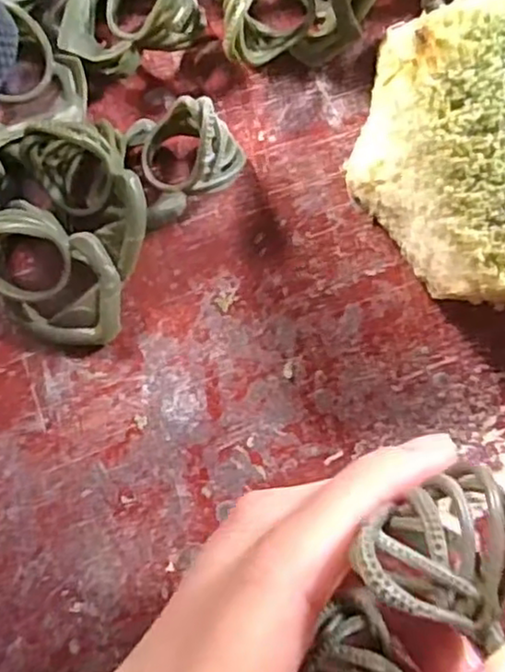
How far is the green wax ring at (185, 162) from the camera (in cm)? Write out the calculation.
Opposite edges: (146, 215), (244, 156)
Actual size ≈ 3.0 cm
Apparent size = √((244 − 146)² + (215 − 156)²) = 114 px
Focal length ≈ 660 px
Depth = focal length × actual size ÷ apparent size = 660 × 3.0 ÷ 114 = 17.4 cm
